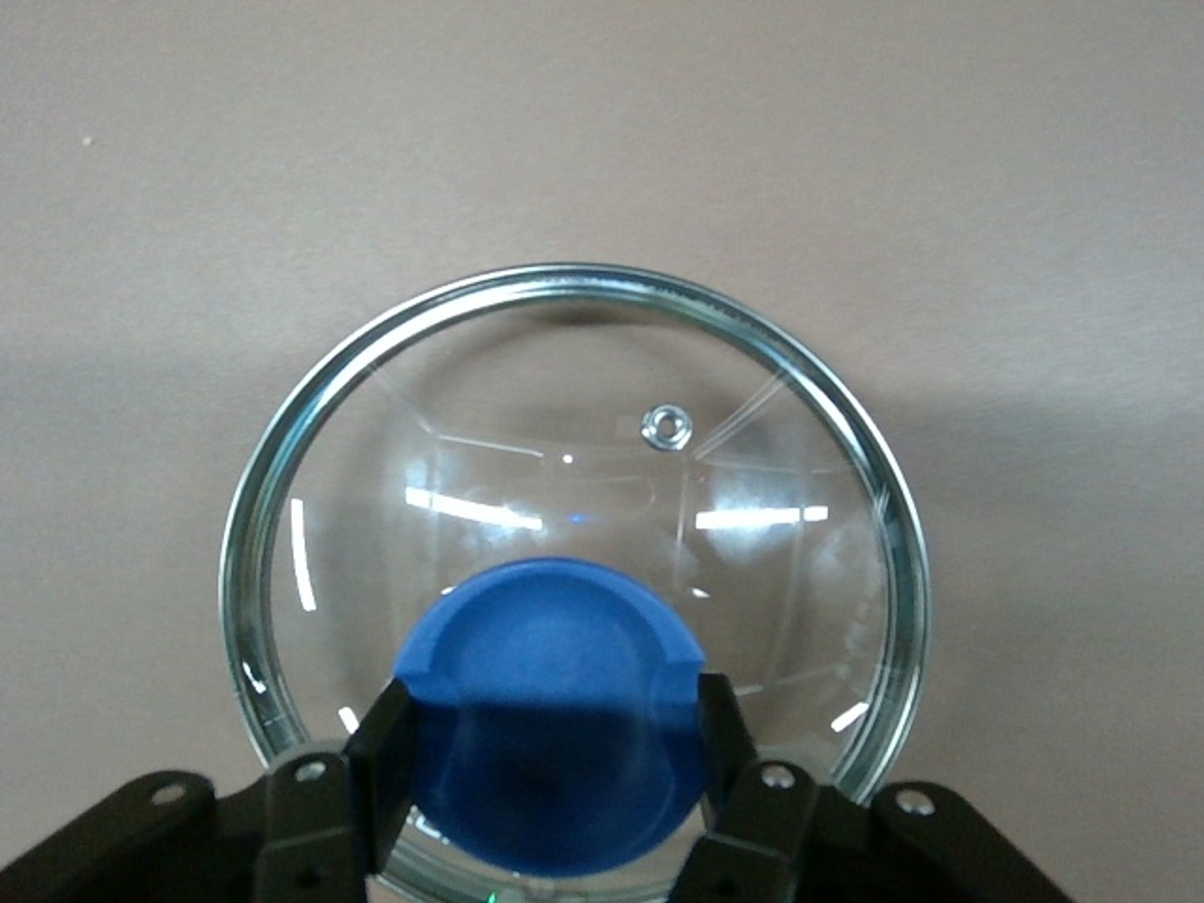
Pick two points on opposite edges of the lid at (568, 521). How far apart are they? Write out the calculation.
Actual size ≈ 17.6 cm
Endpoints: (236, 499), (923, 545)
Size in pixels = √((923 − 236)² + (545 − 499)²) = 689 px
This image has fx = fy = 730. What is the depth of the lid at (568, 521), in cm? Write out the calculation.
Distance from the camera = focal length × actual size / size in pixels = 730 × 17.6 / 689 = 18.6 cm
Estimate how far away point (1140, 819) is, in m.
0.22
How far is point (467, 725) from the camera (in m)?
0.14
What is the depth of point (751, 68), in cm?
19.7
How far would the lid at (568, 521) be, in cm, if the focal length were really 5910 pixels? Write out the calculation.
Distance from the camera = focal length × actual size / size in pixels = 5910 × 17.6 / 689 = 151.0 cm
